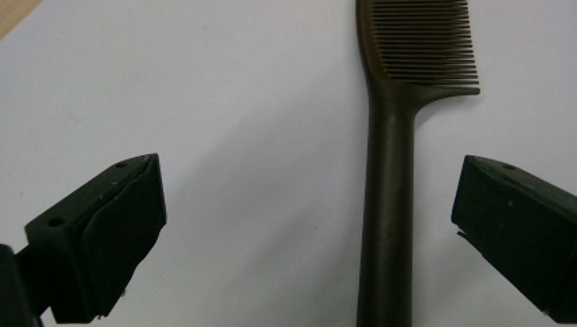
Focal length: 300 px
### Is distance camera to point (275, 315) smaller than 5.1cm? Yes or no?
No

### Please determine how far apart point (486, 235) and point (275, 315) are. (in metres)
0.089

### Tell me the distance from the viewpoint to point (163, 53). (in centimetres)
18.0

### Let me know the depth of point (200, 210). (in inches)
5.8

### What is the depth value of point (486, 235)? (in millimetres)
78

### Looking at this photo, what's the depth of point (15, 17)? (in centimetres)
23.0

